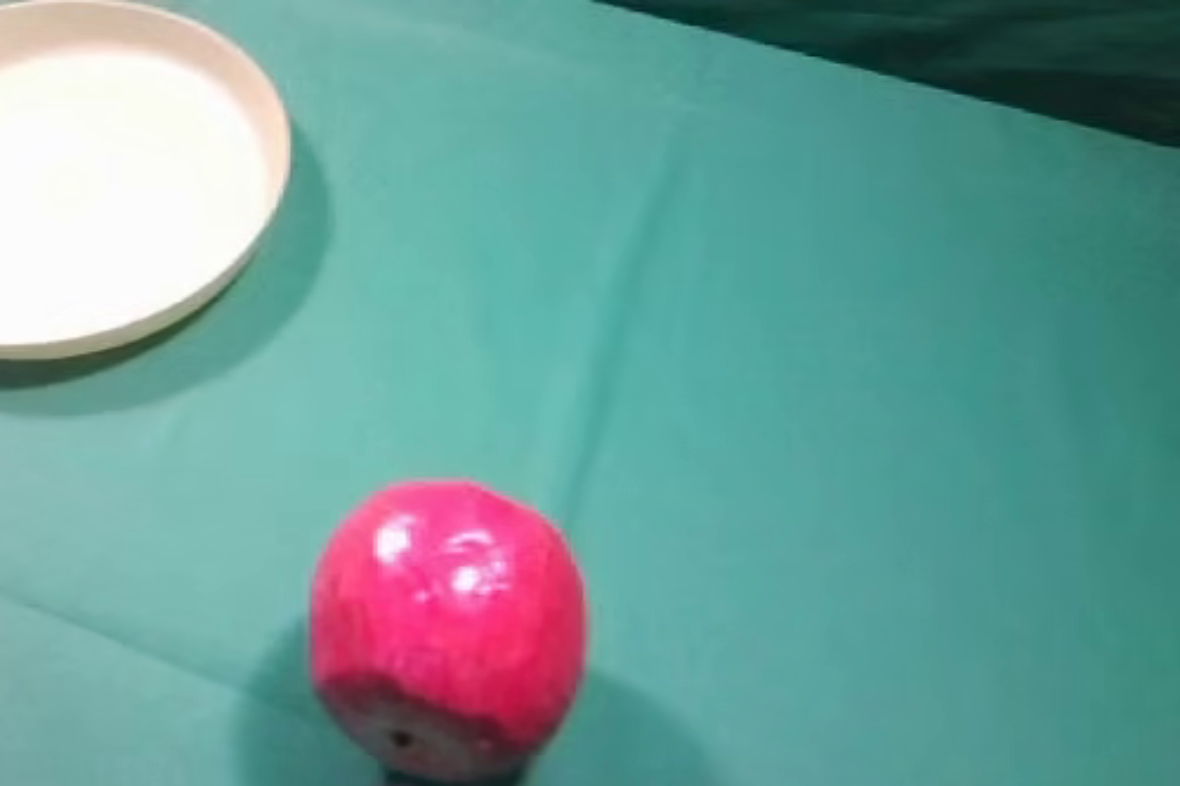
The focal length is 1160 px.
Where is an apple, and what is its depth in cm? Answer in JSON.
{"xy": [447, 624], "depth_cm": 28.1}
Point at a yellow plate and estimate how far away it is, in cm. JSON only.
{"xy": [38, 173], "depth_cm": 45.6}
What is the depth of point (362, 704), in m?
0.294
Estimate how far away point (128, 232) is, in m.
0.440
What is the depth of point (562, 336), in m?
0.420
